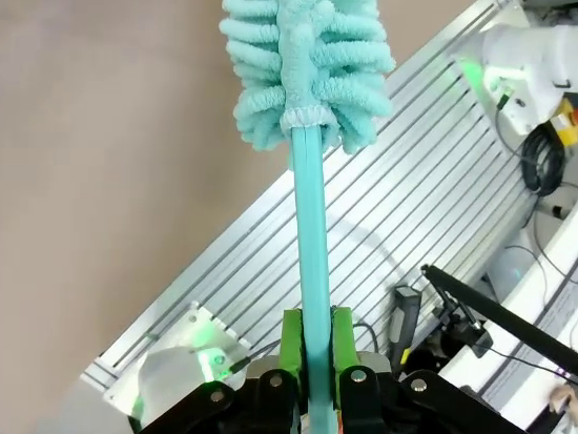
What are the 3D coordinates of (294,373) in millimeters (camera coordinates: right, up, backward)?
(2, -48, -111)

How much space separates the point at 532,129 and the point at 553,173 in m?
0.152

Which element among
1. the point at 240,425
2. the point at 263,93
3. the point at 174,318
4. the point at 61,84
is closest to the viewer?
the point at 240,425

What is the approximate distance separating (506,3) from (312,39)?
2.427 ft

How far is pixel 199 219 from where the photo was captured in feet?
1.260

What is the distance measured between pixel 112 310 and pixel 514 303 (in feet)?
2.275

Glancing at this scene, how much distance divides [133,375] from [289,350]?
0.534m

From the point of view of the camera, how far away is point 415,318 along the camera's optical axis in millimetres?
658

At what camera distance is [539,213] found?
739mm

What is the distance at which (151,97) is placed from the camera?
0.336m

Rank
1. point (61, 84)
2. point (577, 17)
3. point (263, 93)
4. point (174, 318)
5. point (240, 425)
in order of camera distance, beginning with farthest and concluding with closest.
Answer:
point (577, 17)
point (174, 318)
point (61, 84)
point (263, 93)
point (240, 425)

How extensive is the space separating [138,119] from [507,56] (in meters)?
0.601

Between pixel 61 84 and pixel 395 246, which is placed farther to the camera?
pixel 395 246

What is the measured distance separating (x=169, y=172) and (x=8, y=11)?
0.246 meters

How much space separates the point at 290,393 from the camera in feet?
0.325

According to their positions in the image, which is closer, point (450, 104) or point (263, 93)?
point (263, 93)

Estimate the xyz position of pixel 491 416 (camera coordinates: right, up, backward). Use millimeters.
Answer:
(54, -53, -82)

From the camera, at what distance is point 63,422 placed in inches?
50.36

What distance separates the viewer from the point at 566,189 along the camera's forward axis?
2.394ft

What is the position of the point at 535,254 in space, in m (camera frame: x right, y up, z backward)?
(0.516, -0.078, -0.682)

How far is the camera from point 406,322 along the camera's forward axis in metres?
0.654

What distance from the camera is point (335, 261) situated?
61.9cm

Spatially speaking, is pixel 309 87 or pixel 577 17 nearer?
pixel 309 87
